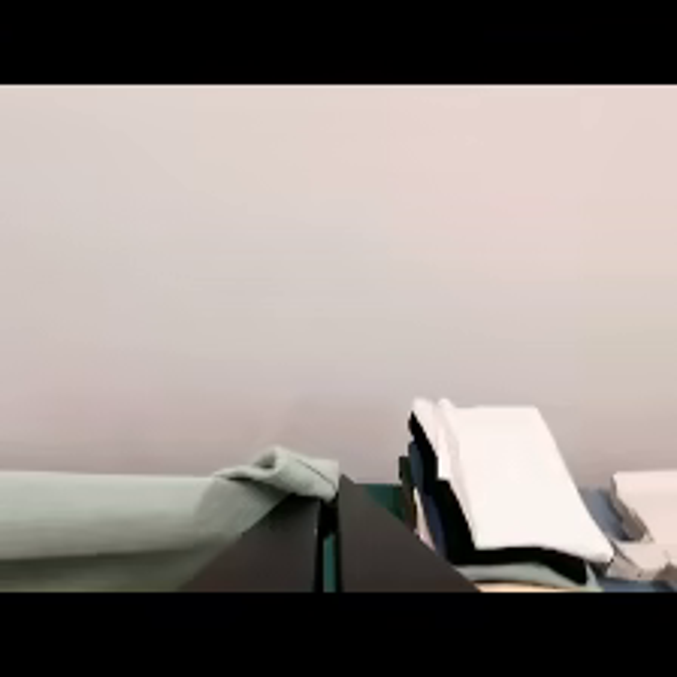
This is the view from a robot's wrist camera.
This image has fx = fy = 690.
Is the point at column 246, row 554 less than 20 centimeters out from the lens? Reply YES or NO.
YES

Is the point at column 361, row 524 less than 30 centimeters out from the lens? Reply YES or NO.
YES

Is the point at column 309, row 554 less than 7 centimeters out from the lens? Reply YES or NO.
NO

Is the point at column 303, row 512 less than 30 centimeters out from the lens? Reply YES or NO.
YES

